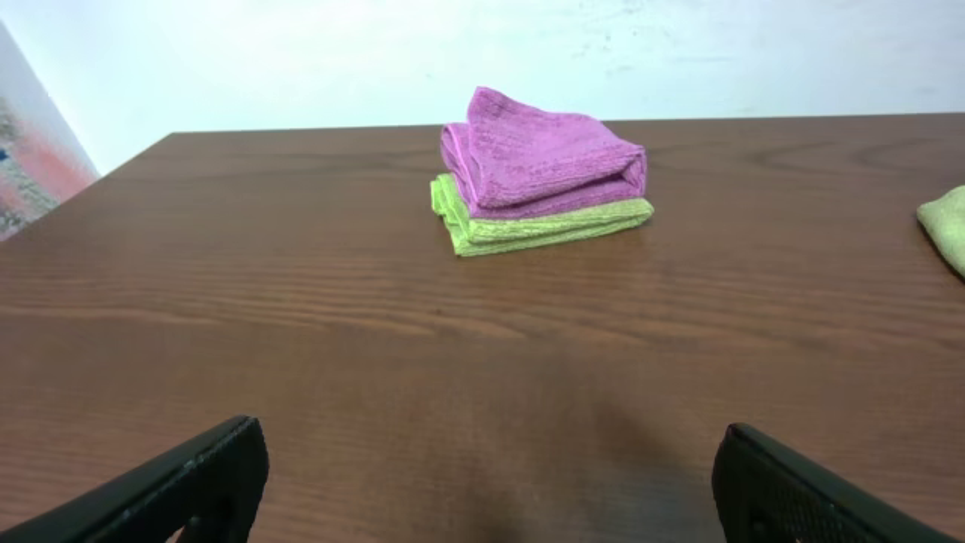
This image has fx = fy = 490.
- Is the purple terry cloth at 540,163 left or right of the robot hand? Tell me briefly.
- Going by the photo, right.
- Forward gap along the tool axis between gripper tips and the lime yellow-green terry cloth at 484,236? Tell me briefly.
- Around 27.4 cm forward.
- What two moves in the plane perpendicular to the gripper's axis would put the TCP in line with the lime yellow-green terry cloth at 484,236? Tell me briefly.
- You'd move 0.1 cm left and 6.6 cm down.
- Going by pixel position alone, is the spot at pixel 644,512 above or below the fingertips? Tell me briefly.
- The spot at pixel 644,512 appears below the fingertips in the picture.
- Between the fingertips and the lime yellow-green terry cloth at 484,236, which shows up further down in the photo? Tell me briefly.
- In the photo, the fingertips appear further down.
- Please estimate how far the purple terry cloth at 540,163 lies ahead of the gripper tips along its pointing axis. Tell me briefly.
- About 29.7 cm, forward only.
